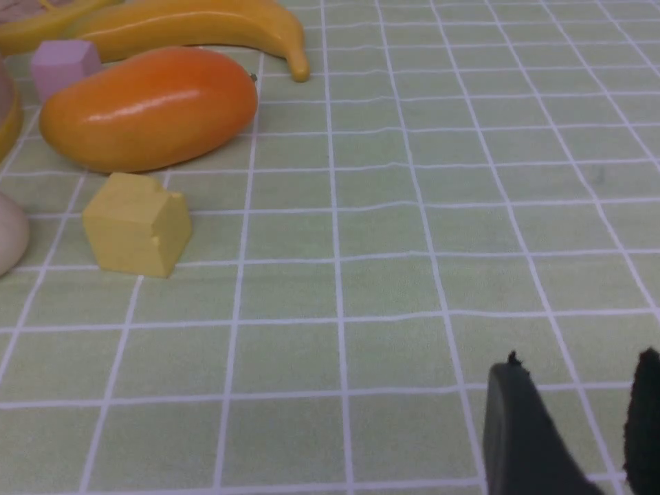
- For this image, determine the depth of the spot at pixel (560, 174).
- about 36.2 cm
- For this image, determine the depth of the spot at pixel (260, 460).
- about 23.4 cm
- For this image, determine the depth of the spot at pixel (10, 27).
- about 48.1 cm
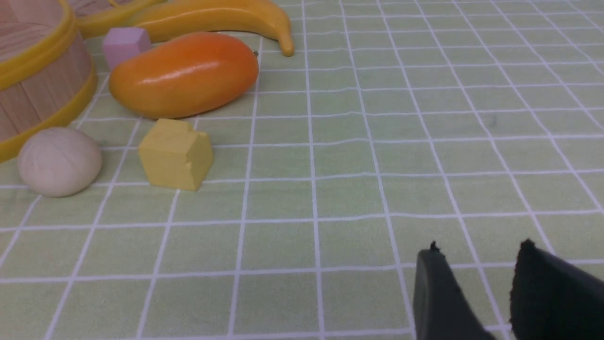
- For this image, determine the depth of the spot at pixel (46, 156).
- about 28.8 cm
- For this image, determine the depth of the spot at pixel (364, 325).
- about 23.1 cm
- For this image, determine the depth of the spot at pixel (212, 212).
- about 29.1 cm
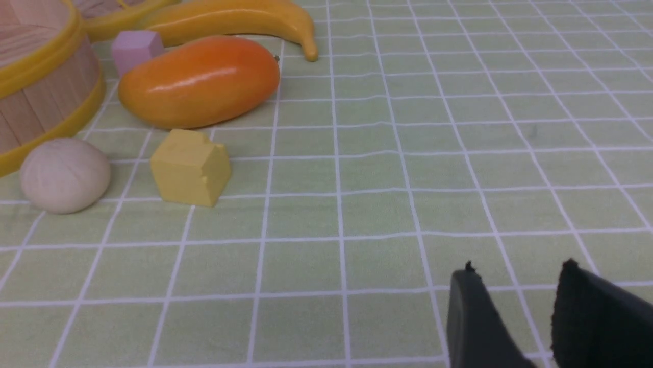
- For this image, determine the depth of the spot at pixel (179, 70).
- about 34.1 cm
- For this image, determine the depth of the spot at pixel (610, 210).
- about 30.1 cm
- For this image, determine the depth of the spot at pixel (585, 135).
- about 35.7 cm
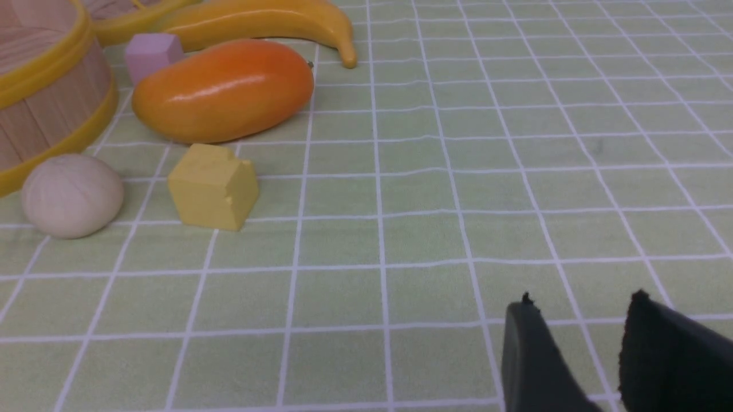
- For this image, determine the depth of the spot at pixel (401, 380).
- about 23.6 cm
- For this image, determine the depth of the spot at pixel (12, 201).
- about 32.7 cm
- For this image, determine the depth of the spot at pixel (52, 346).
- about 25.1 cm
